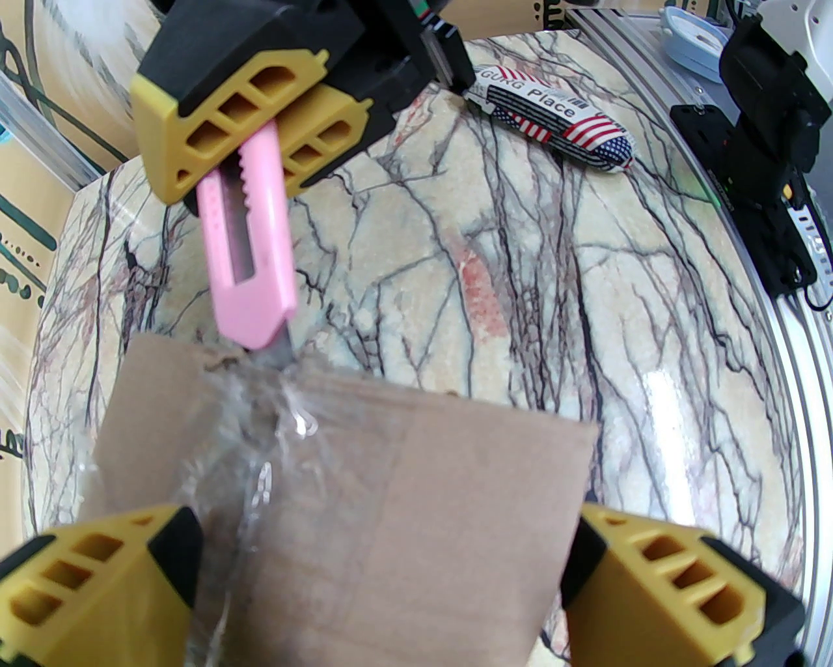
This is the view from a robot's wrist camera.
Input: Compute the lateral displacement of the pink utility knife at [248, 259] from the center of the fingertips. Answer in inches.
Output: 1.1 in to the left
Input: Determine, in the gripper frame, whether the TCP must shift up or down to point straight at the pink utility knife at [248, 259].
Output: up
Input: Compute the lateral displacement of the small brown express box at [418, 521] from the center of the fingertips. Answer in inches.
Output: 0.5 in to the right
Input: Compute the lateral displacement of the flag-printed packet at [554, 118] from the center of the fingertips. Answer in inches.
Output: 5.8 in to the right
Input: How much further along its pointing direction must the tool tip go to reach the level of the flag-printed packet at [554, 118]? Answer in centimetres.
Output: 25.1 cm
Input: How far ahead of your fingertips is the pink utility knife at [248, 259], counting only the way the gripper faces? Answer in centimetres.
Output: 4.6 cm
